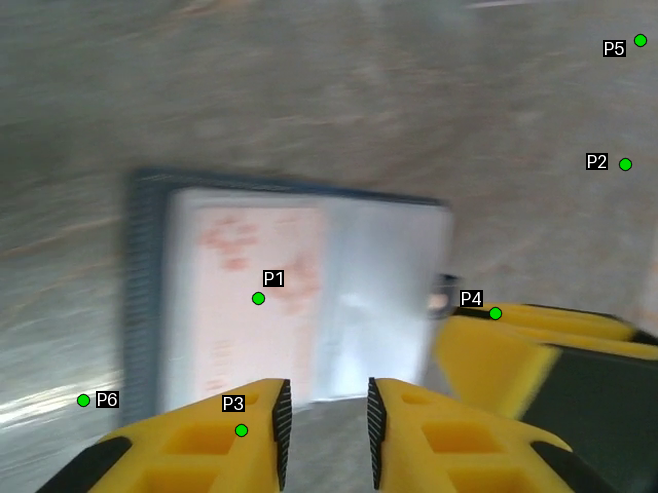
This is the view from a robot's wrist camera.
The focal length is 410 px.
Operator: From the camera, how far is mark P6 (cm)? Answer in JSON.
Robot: {"value_cm": 13.4}
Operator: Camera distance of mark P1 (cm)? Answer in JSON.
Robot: {"value_cm": 15.5}
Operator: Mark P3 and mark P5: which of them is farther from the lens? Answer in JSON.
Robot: {"value": "mark P5"}
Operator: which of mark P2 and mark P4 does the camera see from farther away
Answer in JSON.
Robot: {"value": "mark P2"}
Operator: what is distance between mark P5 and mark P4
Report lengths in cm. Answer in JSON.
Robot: {"value_cm": 34.9}
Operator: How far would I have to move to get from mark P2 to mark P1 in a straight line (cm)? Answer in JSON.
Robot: {"value_cm": 40.3}
